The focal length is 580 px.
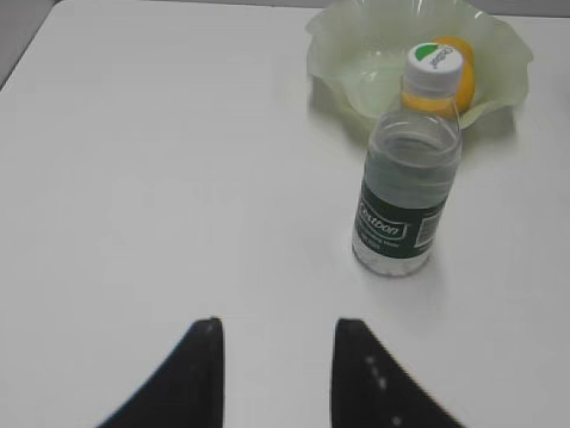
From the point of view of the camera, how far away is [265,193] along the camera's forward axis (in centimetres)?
49.7

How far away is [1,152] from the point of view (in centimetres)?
52.2

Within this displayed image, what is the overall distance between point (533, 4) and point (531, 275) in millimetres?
410

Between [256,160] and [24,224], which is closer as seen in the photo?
[24,224]

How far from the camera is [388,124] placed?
0.358 metres

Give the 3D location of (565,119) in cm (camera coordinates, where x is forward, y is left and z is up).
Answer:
(57.7, -26.9, 9.1)

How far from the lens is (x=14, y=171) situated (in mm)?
506

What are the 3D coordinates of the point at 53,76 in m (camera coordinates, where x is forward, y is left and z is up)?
(0.606, 0.242, 0.143)

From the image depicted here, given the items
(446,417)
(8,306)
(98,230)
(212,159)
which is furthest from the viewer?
(212,159)

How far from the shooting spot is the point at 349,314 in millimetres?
416

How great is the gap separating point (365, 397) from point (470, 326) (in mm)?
348

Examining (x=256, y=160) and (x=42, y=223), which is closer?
(x=42, y=223)

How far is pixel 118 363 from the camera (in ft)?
1.259

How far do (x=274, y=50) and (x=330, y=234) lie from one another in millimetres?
275

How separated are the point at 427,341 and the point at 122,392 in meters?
0.203

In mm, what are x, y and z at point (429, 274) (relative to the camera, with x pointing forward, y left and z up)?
(442, -107, -45)

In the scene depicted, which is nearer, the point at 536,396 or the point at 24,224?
the point at 536,396

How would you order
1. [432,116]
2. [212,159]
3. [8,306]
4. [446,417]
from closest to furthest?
[446,417] < [432,116] < [8,306] < [212,159]

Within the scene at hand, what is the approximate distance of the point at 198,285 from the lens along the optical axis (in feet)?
1.405

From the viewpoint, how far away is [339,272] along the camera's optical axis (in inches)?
17.36

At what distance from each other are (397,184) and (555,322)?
157 mm

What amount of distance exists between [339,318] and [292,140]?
19.7 centimetres

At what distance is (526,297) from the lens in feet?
1.414
